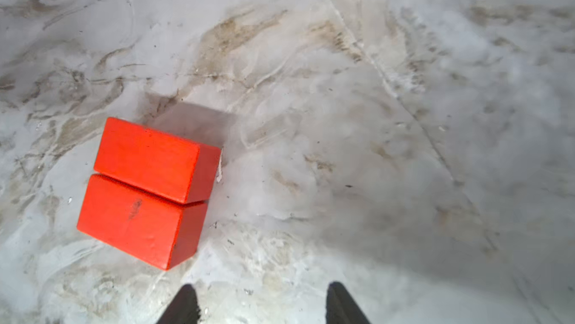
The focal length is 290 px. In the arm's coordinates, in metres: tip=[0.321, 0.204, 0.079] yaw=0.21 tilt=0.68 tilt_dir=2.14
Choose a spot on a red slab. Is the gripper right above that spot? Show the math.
Red slab: at (144, 225)
Spot straight below the gripper: (291, 254)
Offset right in the image: about -0.069 m
Offset up in the image: about 0.017 m
Image right, in the arm's axes = (cos(yaw), sin(yaw)) = (cos(0.21), sin(0.21)) = (0.978, 0.208)
Image up, in the arm's axes = (-sin(yaw), cos(yaw)) = (-0.208, 0.978)
Move = offset right * image right + offset up * image up = -0.069 * (0.978, 0.208) + 0.017 * (-0.208, 0.978) = (-0.071, 0.002) m
Goal = tip + move = (0.321, 0.204) + (-0.071, 0.002) = (0.250, 0.206) m
Length of the move = sqrt((-0.071)^2 + 0.002^2) = 0.071 m
Lined up (within 0.02 m)? 0.071 >= 0.02, so no
